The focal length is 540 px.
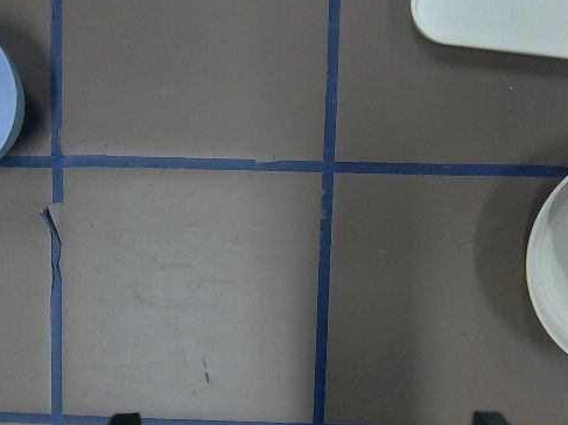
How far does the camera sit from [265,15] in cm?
47.1

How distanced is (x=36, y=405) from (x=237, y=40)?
0.38m

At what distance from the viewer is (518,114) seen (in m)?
0.48

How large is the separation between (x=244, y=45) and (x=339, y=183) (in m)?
0.14

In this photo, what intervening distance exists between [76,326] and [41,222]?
0.10 meters

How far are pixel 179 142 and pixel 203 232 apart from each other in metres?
0.08

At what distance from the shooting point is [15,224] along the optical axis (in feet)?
1.55

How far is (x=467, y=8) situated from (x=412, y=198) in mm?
167

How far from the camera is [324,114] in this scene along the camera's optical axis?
475 mm

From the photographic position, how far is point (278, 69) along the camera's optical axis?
0.47 m

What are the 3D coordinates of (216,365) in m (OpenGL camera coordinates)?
(-0.061, -0.138, -0.482)

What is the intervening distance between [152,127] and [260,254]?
0.482ft

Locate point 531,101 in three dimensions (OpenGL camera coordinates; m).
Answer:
(0.212, 0.095, -0.479)

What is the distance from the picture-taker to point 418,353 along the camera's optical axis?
0.49 m

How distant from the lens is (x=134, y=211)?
1.558 feet

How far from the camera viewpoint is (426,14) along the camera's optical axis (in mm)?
471

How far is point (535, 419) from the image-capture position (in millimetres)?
491

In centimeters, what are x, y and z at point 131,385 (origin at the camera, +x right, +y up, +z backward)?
(-13.9, -15.8, -48.1)
